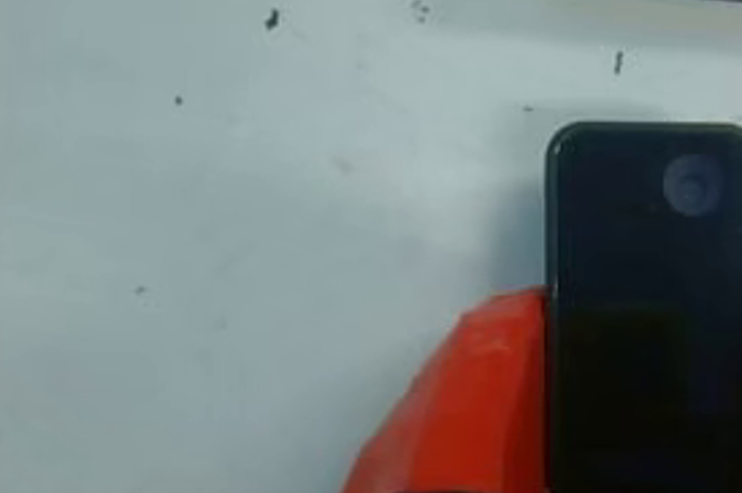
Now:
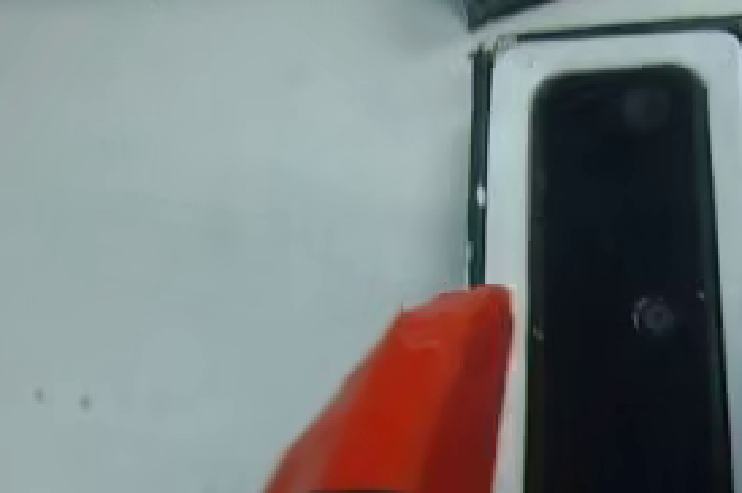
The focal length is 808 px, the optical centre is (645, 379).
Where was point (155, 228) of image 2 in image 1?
out of view
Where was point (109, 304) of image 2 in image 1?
out of view
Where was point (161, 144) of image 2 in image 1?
out of view
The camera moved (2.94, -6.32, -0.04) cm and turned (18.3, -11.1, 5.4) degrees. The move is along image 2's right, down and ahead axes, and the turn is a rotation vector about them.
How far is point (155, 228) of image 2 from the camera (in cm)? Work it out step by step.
In image 1: out of view, so can't triangulate
Depth ≈ 15.9 cm
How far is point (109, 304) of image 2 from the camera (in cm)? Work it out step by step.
In image 1: out of view, so can't triangulate
Depth ≈ 15.5 cm
